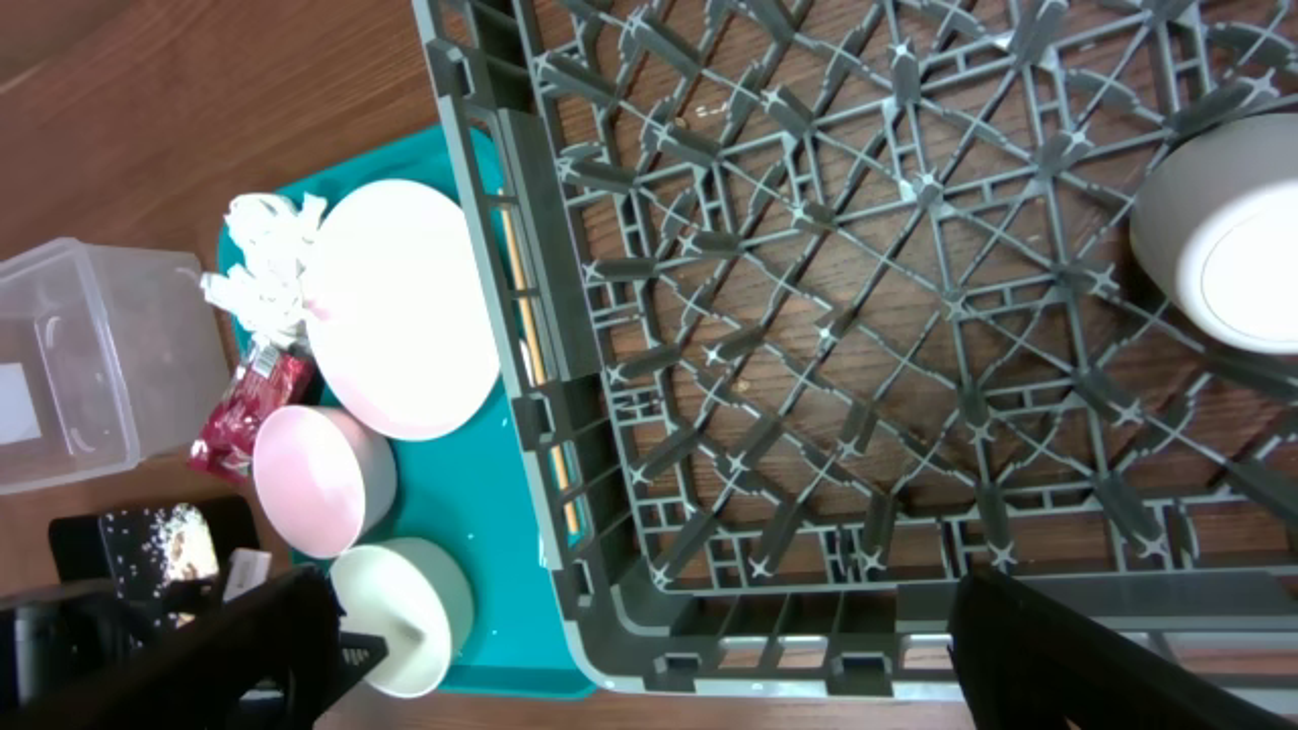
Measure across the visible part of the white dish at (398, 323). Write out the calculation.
Actual size ≈ 18.4 cm
Opposite edges: (365, 187), (426, 439)
Size in pixels = √((426 - 365)² + (439 - 187)²) = 259 px
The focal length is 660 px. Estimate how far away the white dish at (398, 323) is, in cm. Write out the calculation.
Depth = focal length · actual size / size in pixels = 660 · 18.4 / 259 = 46.9 cm
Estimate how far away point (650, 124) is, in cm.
38.1
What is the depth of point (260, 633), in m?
0.08
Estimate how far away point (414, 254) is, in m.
0.46
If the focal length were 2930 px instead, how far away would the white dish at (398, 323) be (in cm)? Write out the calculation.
Depth = focal length · actual size / size in pixels = 2930 · 18.4 / 259 = 208.2 cm
